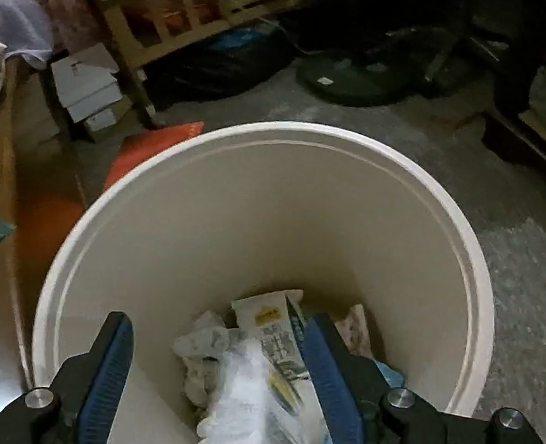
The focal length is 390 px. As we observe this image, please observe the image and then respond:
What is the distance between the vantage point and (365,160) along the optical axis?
0.851 ft

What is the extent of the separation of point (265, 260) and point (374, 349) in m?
0.14

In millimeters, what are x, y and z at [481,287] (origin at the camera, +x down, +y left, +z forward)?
(33, -110, 183)

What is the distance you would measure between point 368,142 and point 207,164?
0.12 metres

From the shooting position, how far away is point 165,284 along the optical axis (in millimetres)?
326

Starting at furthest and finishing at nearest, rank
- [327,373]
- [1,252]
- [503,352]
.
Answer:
[503,352] > [1,252] > [327,373]

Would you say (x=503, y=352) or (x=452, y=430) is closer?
(x=452, y=430)

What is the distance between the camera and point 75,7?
1155 millimetres

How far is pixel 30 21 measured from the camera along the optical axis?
604 millimetres

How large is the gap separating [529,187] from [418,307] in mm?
682

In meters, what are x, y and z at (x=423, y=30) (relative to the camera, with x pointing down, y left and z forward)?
(-0.570, -0.476, 1.032)

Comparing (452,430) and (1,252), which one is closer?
(452,430)

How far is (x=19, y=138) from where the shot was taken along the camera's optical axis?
0.41 metres

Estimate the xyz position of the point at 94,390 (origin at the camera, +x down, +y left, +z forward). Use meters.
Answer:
(0.038, 0.038, 0.075)

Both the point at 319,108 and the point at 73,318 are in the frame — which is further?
the point at 319,108

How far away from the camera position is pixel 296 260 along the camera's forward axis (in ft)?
1.24

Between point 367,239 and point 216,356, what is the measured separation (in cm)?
18.5

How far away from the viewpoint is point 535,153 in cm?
70.4

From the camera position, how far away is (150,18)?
88.6cm

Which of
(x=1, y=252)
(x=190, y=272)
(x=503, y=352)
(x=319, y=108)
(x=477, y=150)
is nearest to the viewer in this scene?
(x=1, y=252)

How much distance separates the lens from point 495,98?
770 millimetres

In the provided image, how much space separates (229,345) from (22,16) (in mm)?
728

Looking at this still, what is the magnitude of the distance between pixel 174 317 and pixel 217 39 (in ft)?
2.95
